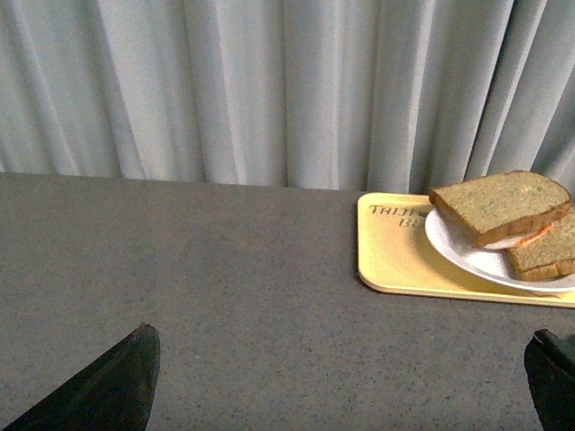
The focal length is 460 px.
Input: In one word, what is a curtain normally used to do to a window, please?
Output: Cover
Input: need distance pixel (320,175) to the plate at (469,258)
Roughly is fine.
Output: The distance is about 269 mm.
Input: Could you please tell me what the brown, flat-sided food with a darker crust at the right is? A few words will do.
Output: Slices of bread
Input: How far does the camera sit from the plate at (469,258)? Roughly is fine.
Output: The plate at (469,258) sits about 531 mm away.
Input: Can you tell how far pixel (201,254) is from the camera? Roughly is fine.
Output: Pixel (201,254) sits about 569 mm away.
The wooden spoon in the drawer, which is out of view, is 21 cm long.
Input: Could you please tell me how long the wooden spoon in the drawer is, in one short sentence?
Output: The wooden spoon is 21 cm long.
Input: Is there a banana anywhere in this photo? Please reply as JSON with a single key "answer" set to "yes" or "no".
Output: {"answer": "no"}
